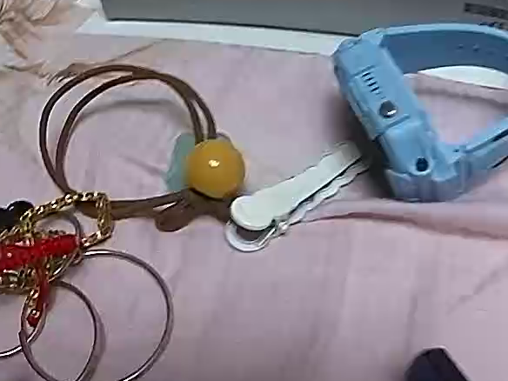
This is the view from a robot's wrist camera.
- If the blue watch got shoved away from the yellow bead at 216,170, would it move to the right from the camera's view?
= yes
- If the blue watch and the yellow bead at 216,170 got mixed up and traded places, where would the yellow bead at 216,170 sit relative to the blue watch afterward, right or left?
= right
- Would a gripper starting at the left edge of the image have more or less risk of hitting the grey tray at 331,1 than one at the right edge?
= less
